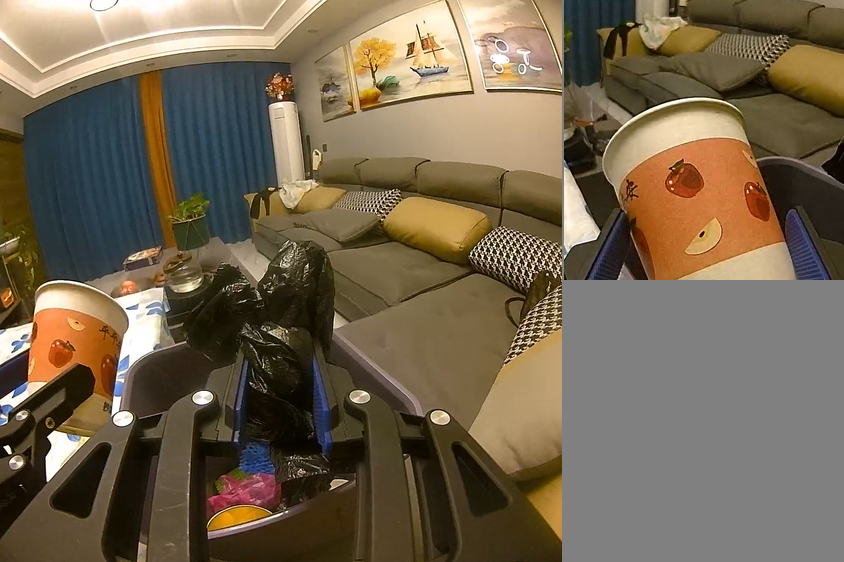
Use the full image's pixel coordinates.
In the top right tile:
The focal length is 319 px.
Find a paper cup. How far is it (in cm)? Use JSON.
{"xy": [695, 210], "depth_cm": 10.0}
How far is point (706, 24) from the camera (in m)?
2.60
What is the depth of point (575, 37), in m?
2.94
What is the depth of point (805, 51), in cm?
166.3
